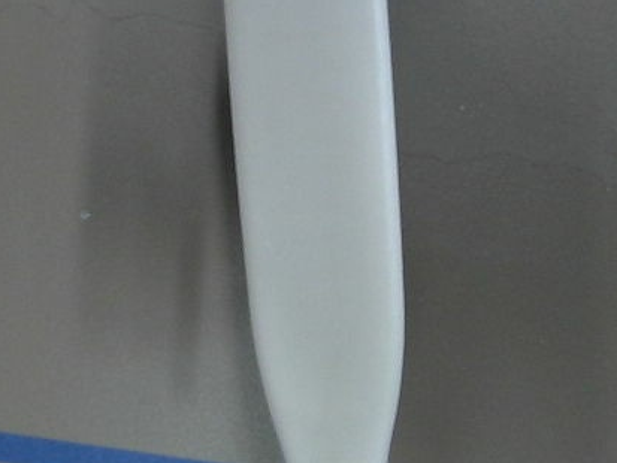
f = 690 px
Prompt: Would the spot at (569, 87) be farther from the viewpoint than the spot at (390, 196)? Write 1 for yes and 0 for no.
Response: 1

Prompt: Depth estimate for the spot at (438, 253), please. I need it in millimeters. Roughly is fine. Write numbers in words.
Response: Two hundred twenty-one millimetres.

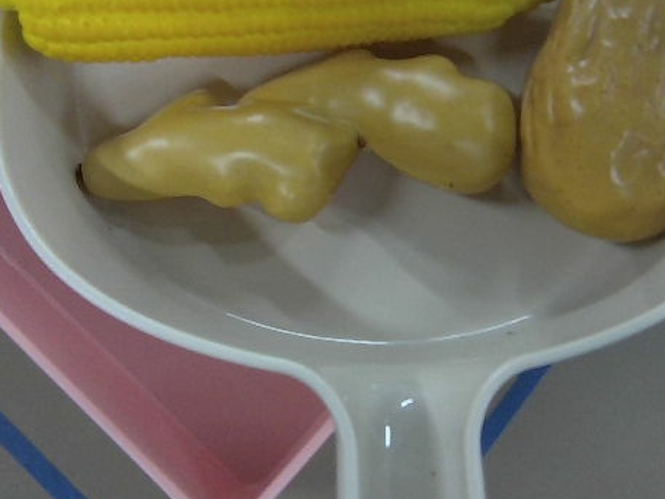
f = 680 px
Prompt: Would the spot at (435, 390) be farther from the viewpoint than the spot at (281, 15)? Write 1 for yes and 0 for no.
Response: 0

Prompt: Depth estimate for the spot at (297, 9), please. I need it in millimeters. Roughly is fine. Write numbers in words.
Response: One hundred seventy-nine millimetres.

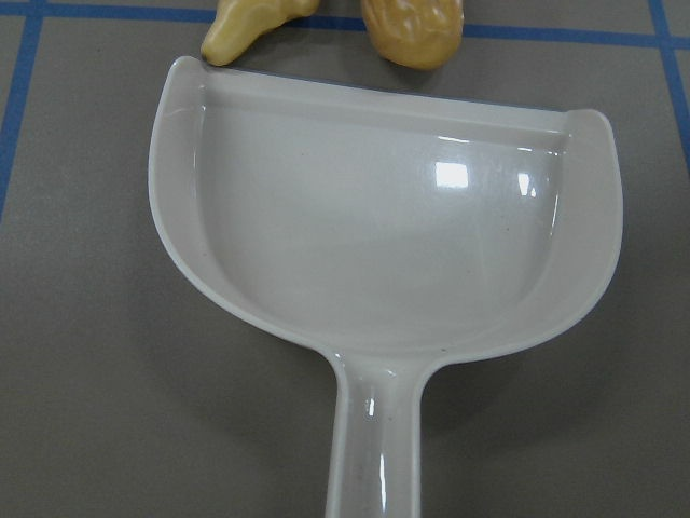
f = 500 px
Prompt: Would the spot at (631, 116) be farther from the viewpoint than the spot at (253, 257)? Write 1 for yes and 0 for no.
Response: 1

Prompt: Depth estimate for the spot at (204, 487), please. I need it in millimeters. Roughly is fine. Write numbers in words.
Response: Two hundred thirty millimetres.

